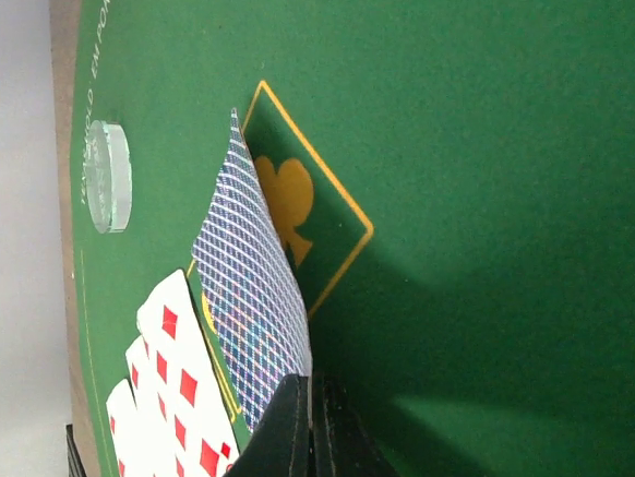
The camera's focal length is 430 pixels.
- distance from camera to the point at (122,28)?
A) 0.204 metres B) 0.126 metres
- A) 0.204 metres
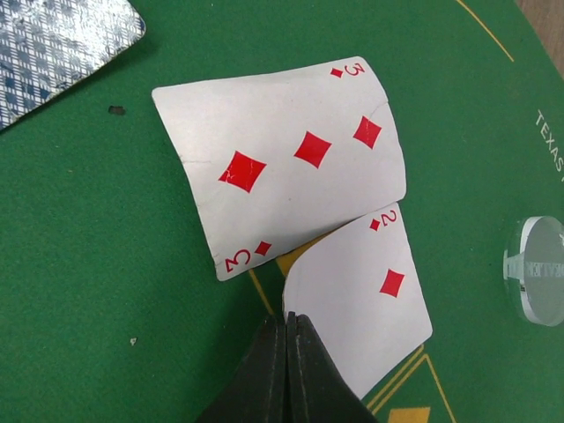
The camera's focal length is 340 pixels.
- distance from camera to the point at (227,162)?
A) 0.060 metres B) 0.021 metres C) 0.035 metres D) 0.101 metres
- D) 0.101 metres
